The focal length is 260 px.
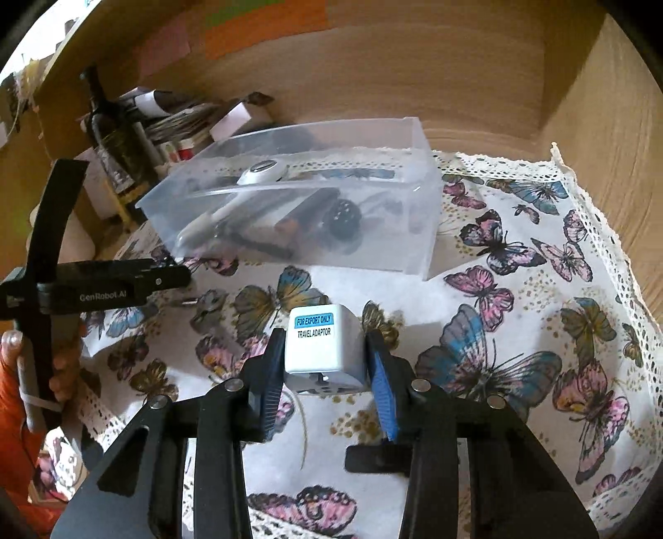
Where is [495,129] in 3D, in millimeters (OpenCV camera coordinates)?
(257, -218, 275)

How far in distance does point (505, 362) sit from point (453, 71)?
0.358 m

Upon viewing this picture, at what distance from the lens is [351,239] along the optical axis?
0.168 m

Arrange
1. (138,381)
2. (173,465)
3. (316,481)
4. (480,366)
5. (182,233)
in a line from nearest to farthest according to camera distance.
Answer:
(173,465) → (316,481) → (480,366) → (138,381) → (182,233)

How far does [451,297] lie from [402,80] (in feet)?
1.011

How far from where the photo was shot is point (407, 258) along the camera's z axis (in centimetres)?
16.8

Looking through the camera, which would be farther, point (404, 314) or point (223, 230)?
point (223, 230)

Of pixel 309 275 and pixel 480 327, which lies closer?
pixel 480 327

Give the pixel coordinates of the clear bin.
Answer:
(414, 215)

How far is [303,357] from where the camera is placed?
0.093 meters

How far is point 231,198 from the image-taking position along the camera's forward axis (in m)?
0.162

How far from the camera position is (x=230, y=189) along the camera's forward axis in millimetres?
157

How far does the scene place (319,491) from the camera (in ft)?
0.307

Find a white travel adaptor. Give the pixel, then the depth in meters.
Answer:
(321,346), 0.094 meters

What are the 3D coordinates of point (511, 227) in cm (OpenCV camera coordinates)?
(17.7, -4.6, 19.3)

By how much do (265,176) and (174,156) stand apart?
188 millimetres

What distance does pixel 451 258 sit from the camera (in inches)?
7.23

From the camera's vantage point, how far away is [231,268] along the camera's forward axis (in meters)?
0.213

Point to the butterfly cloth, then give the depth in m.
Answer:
(517, 339), 0.127 m

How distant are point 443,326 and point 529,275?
94mm
